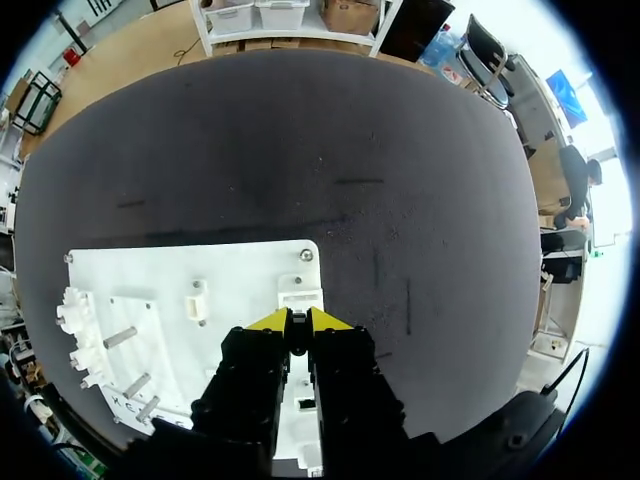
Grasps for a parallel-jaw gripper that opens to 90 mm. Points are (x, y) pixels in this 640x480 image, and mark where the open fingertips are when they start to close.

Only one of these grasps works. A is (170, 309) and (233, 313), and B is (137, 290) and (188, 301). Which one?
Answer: A

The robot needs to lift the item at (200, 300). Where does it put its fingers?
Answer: [[180, 302], [219, 306]]

